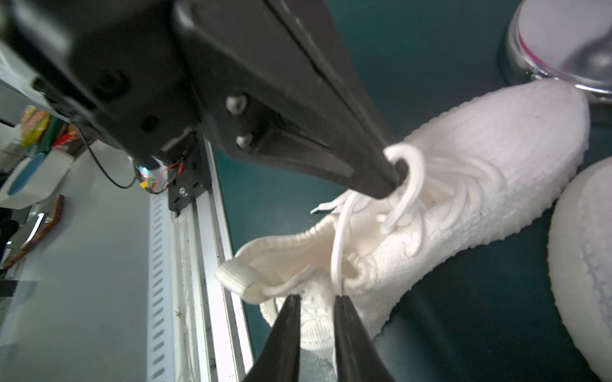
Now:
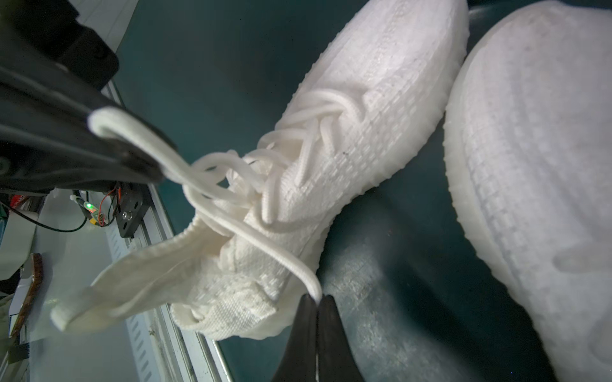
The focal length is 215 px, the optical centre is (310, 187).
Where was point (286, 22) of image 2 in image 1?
[391, 78]
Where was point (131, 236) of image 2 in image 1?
[177, 211]
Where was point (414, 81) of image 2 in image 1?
[547, 173]
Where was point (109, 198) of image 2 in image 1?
[168, 169]
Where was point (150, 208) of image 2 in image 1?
[206, 192]
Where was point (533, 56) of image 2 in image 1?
out of view
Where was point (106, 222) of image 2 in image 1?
[155, 191]
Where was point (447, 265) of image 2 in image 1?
[533, 345]
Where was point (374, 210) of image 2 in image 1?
[459, 269]
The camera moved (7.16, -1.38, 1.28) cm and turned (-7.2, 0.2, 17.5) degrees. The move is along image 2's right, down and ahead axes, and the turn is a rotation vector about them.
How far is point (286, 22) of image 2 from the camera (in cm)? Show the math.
In image 1: (391, 78)
Lens distortion: small, but non-square pixels can throw off triangulation
Estimated depth ≈ 21.4 cm
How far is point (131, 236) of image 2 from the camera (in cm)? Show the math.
In image 1: (177, 211)
Lens distortion: small
Corrected for the turn = (177, 211) rotated by (7.2, -0.2, -17.5) degrees = (187, 223)
Shift in x = 187 − 131 = 56 px
Pixels from centre = 187 − 310 = -123 px
Depth = (focal length × move right − pixels from centre × move ahead) ÷ shift = (215 × 7.16 − (-123) × 1.28) ÷ 56 = (1539.4 − (-157.44)) ÷ 56 = 1696.84 ÷ 56 = 30.3 cm
